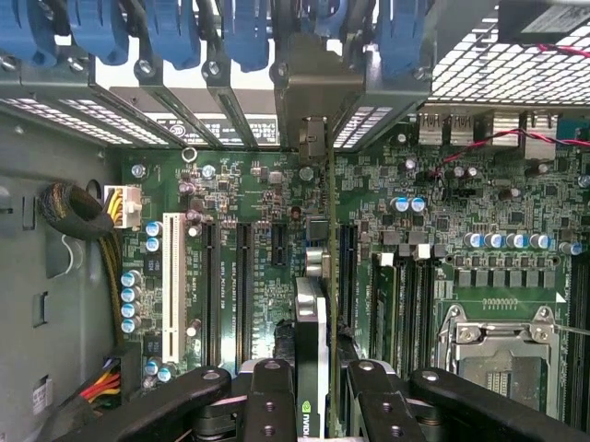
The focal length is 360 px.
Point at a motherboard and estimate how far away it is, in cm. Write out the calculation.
Pixel: (457, 257)
Endpoints: (125, 241), (570, 276)
Apparent size = √((570 - 125)² + (276 - 241)²) = 446 px
Physical size ≈ 27.3 cm
Depth = focal length · physical size / apparent size = 360 · 27.3 / 446 = 22.0 cm
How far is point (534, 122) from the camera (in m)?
0.188
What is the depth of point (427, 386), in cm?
9.3
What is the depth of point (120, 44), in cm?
9.9
